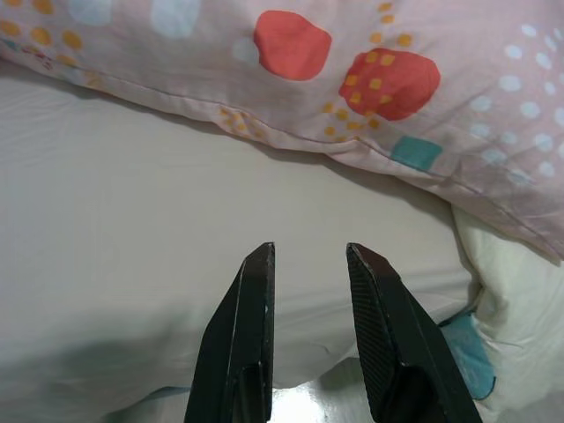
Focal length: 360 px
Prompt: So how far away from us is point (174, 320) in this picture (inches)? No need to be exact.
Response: I'd estimate 11 in.

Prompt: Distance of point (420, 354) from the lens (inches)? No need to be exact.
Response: 3 in or so.

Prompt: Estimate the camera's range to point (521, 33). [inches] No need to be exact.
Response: It's about 11 in away.

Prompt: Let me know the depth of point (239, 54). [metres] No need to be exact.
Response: 0.28 m or so.

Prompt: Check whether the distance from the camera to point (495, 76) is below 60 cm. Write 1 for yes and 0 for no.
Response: 1

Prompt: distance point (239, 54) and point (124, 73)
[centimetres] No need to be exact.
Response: The distance is about 11 cm.

